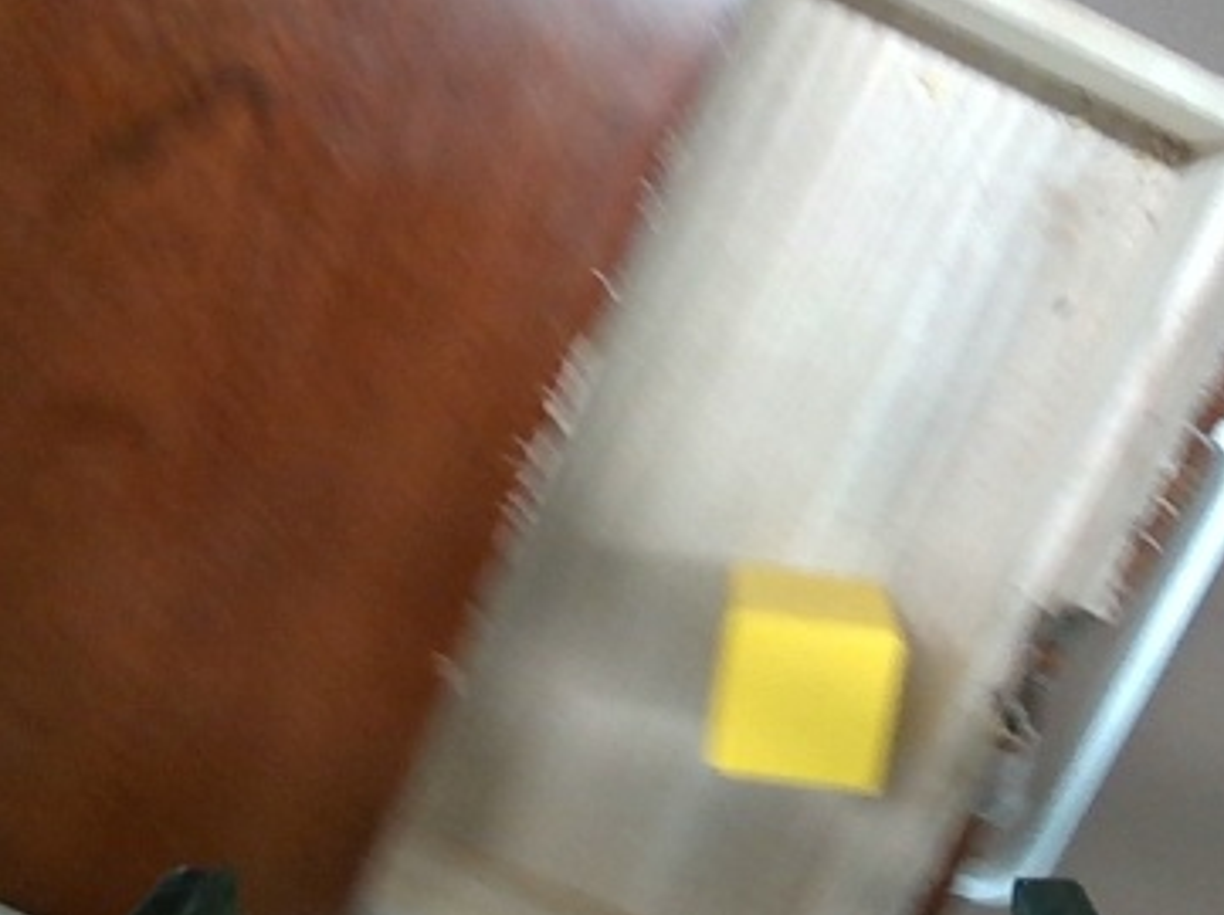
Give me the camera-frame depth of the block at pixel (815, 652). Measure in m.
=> Roughly 0.369 m from the viewpoint.
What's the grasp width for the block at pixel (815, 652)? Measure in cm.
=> Maybe 5.3 cm.
